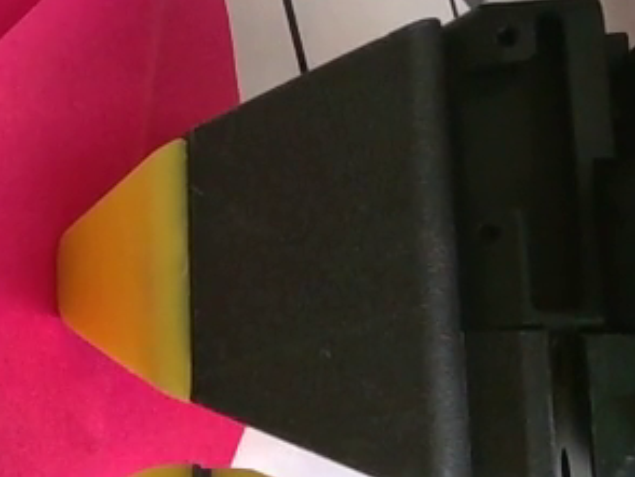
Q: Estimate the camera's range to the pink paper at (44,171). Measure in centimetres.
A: Looking through the camera, the pink paper at (44,171) is about 15.1 centimetres away.
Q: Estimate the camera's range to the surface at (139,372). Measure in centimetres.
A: Looking through the camera, the surface at (139,372) is about 11.7 centimetres away.
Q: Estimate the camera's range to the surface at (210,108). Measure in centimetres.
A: Looking through the camera, the surface at (210,108) is about 19.5 centimetres away.
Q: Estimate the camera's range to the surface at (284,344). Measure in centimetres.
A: Looking through the camera, the surface at (284,344) is about 10.8 centimetres away.
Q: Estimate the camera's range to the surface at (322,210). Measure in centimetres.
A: Looking through the camera, the surface at (322,210) is about 10.7 centimetres away.
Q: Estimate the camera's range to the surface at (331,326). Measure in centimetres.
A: Looking through the camera, the surface at (331,326) is about 10.6 centimetres away.
